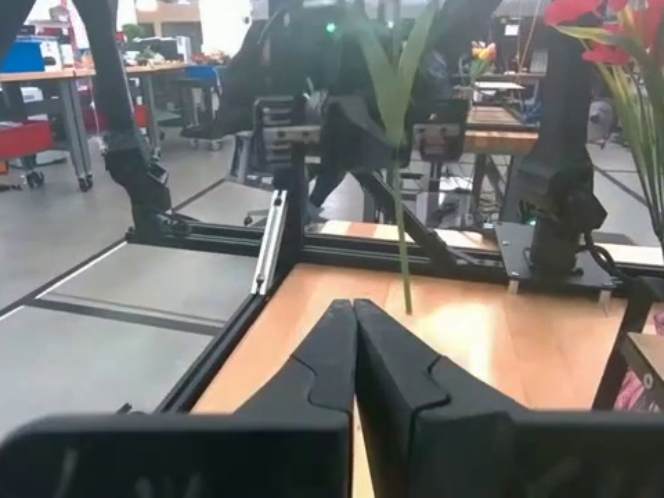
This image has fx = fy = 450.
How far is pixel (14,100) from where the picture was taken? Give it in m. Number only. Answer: 3.376
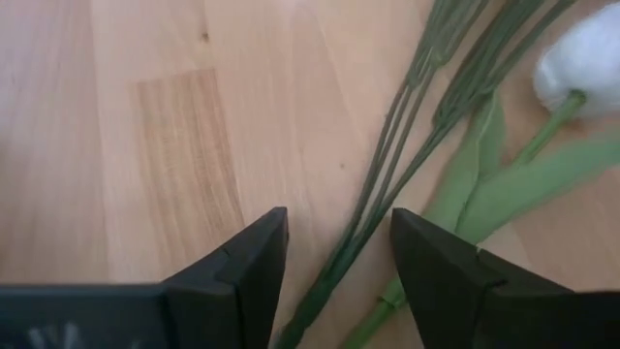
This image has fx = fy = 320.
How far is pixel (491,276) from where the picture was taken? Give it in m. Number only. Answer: 0.062
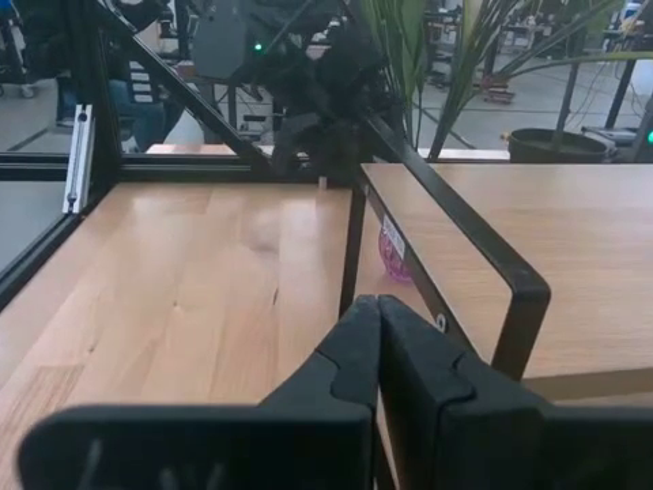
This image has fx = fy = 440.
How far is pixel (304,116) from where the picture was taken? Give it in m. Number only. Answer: 0.387
